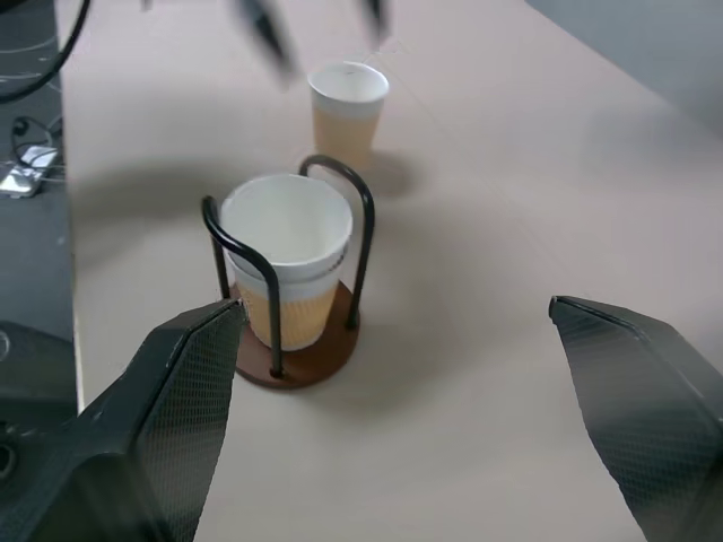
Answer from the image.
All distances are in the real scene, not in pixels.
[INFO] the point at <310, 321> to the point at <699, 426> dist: 221 mm
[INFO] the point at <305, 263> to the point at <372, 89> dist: 256 mm
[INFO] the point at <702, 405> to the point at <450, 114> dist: 517 mm
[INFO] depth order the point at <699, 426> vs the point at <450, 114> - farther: The point at <450, 114>
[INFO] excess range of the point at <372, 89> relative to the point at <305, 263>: 193 mm
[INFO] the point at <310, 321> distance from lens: 269 mm
